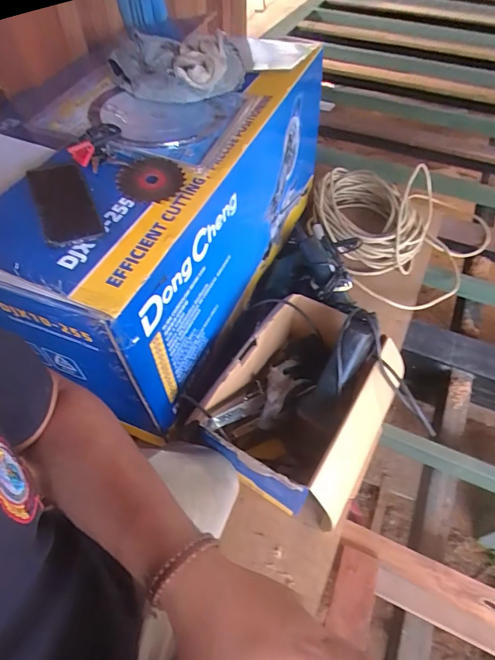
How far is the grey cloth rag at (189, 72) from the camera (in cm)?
79.6
